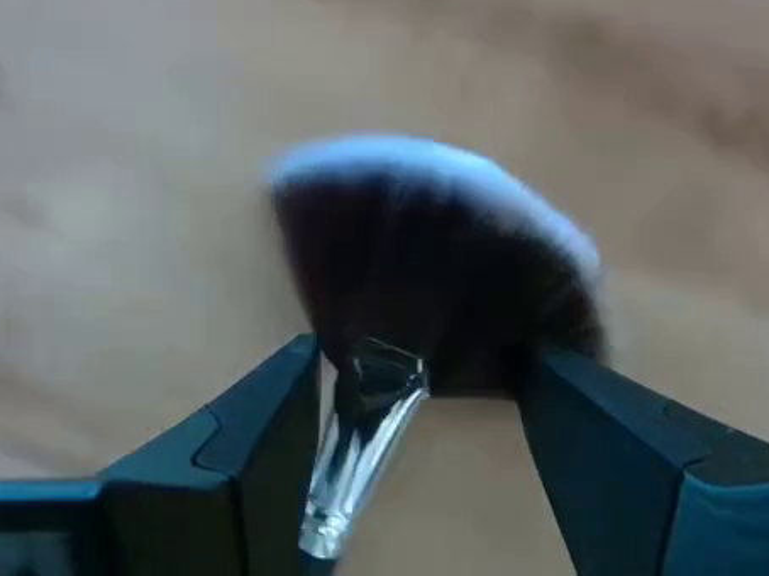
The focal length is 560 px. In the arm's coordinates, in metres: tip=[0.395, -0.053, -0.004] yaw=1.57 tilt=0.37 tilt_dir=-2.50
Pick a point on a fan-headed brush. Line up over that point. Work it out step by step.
Fan-headed brush: pixel (429, 271)
Where the gripper would land: (429, 361)
Error right in the picture ≈ 0.000 m
Error up in the picture ≈ 0.018 m
Picture right, in the arm's axes = (cos(yaw), sin(yaw)) = (cos(1.57), sin(1.57)) = (0.001, 1.000)
Picture up, in the arm's axes = (-sin(yaw), cos(yaw)) = (-1.000, 0.001)
Move = error right · picture right + error up · picture up = 0.000 · (0.001, 1.000) + 0.018 · (-1.000, 0.001) = (-0.018, 0.000) m
Goal = tip + move = (0.395, -0.053) + (-0.018, 0.000) = (0.377, -0.053) m
Distance to move = √((-0.018)² + 0.000²) = 0.018 m
Lined up to begin with (within 0.02 m)? 0.018 < 0.02, so yes
